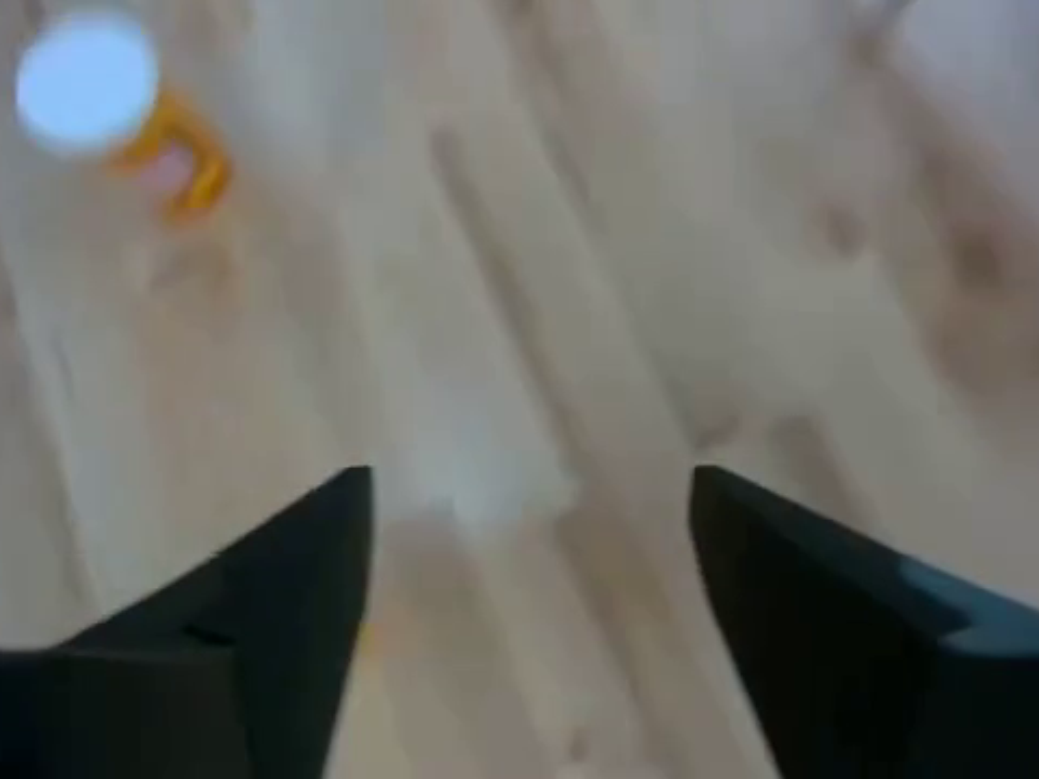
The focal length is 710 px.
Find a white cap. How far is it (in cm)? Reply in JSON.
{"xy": [89, 63], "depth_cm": 22.4}
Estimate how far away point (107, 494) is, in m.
0.264
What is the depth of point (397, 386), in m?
0.261
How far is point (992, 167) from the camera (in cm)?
25.3
